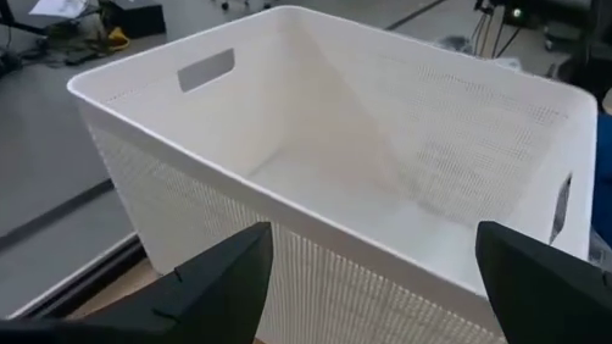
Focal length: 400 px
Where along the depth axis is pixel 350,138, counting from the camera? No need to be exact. 54 cm
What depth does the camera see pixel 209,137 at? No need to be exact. 46 cm
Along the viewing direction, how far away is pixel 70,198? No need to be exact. 166 cm
